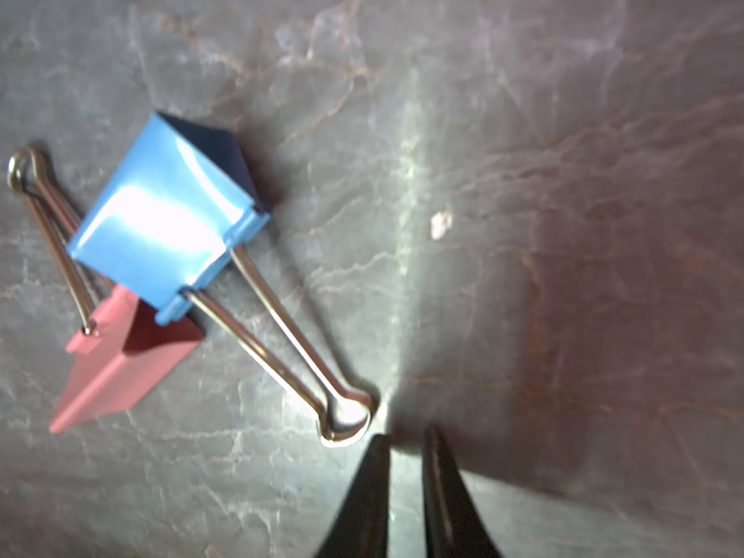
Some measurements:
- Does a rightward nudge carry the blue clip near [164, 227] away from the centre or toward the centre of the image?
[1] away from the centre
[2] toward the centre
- 2
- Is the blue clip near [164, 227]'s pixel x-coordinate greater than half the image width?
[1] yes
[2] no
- 2
